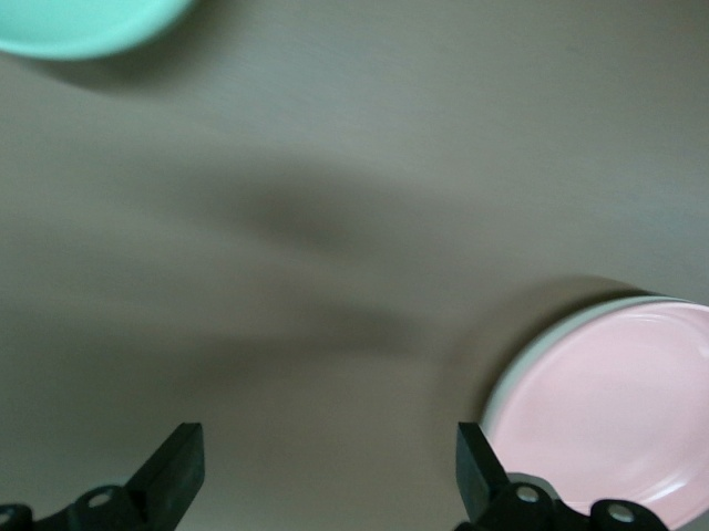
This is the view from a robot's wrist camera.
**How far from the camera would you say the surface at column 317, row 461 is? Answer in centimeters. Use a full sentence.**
The range from the camera to the surface at column 317, row 461 is 30.0 centimeters.

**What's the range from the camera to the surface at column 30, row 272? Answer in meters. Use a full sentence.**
From the lens, the surface at column 30, row 272 is about 0.235 meters away.

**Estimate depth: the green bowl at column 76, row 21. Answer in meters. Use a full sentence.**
The green bowl at column 76, row 21 has a depth from the camera of 0.190 meters.

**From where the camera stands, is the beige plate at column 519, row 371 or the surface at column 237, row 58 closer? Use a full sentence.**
In the depth comparison of the beige plate at column 519, row 371 and the surface at column 237, row 58, the closer one is the surface at column 237, row 58.

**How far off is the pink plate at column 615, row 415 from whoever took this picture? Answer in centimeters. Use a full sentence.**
The pink plate at column 615, row 415 lies at roughly 32.2 centimeters from the camera.

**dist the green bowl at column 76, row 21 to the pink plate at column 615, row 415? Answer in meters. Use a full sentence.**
The Euclidean distance from the green bowl at column 76, row 21 to the pink plate at column 615, row 415 measures 0.410 meters.

